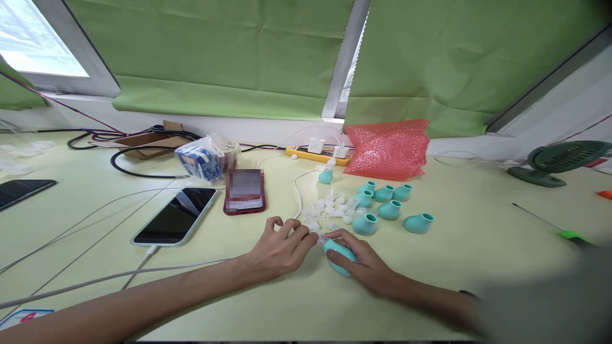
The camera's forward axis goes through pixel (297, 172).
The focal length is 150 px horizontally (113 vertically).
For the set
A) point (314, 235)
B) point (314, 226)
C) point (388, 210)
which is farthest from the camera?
point (388, 210)

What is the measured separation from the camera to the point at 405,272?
8.93 inches

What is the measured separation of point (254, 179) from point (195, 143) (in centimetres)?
16.0

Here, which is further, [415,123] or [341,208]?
[415,123]

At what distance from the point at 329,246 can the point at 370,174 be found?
0.31m

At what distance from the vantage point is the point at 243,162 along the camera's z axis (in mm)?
465

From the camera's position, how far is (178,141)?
0.47 m

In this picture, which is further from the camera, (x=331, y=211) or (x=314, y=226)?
(x=331, y=211)

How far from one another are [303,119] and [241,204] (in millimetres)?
429

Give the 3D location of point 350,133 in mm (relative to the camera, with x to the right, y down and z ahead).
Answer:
(182, -178, 525)

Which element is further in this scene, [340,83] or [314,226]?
[340,83]

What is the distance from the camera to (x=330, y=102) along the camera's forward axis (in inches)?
21.57

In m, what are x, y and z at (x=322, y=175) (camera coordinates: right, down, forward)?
(0.066, 0.010, 0.398)

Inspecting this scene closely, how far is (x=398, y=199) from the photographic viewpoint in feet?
1.19

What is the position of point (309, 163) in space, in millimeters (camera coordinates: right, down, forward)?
(38, -41, 502)

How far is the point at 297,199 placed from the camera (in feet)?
1.11

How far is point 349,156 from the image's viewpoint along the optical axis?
1.654 feet

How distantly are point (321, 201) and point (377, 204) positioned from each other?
0.13 meters

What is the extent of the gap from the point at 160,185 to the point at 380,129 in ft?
2.12

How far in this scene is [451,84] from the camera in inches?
19.94

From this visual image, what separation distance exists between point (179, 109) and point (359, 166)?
0.64 metres

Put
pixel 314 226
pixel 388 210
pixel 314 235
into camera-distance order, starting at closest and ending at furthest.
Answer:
pixel 314 235 → pixel 314 226 → pixel 388 210

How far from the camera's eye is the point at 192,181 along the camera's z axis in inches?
14.04
